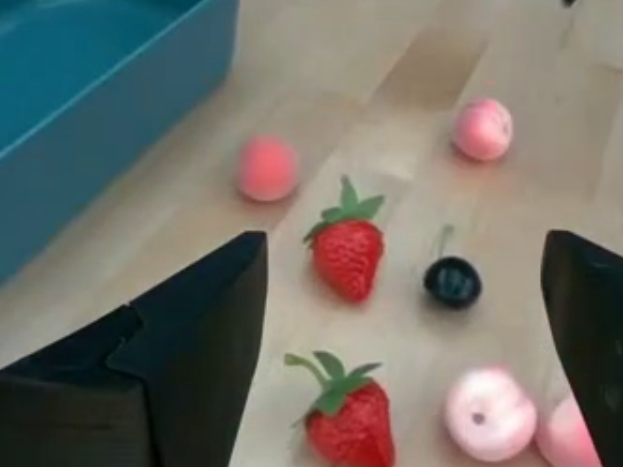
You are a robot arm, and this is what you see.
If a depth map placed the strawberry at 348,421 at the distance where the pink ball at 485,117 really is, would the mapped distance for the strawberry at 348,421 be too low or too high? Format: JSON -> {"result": "too high"}
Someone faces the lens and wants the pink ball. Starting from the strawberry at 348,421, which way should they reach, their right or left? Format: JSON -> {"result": "left"}
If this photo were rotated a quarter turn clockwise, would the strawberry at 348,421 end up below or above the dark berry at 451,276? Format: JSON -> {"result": "above"}
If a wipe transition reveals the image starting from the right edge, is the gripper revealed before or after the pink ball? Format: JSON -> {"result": "after"}
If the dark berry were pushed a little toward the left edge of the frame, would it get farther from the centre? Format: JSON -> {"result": "no"}
